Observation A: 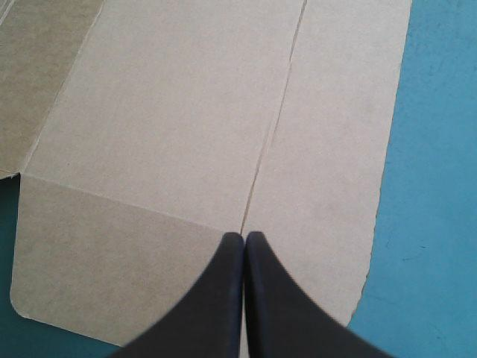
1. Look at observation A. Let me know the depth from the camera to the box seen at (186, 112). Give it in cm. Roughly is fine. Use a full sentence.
Along the camera's viewing axis, the box seen at (186, 112) is 32 cm out.
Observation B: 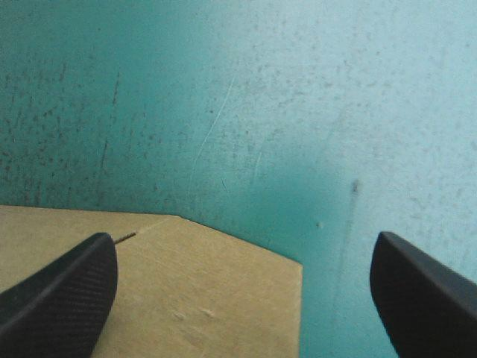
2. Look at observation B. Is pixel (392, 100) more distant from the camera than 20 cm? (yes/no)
yes
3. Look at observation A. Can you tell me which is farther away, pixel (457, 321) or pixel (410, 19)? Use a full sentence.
Between pixel (457, 321) and pixel (410, 19), the one lying at greater depth is pixel (410, 19).
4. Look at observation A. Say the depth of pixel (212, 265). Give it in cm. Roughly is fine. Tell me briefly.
Pixel (212, 265) lies at roughly 10 cm from the camera.
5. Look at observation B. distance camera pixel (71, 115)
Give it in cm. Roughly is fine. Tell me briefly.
The scene depth at pixel (71, 115) is 30 cm.
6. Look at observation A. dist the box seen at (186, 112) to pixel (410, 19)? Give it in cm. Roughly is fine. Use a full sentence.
In the real scene, the box seen at (186, 112) and pixel (410, 19) are separated by 24 cm, point to point.
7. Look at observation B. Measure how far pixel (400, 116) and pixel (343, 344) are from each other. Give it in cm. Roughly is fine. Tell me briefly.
The distance from pixel (400, 116) to pixel (343, 344) is 17 cm.
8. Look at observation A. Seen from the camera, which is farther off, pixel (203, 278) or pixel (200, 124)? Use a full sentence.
Of pixel (203, 278) and pixel (200, 124), the one farther from the camera is pixel (200, 124).
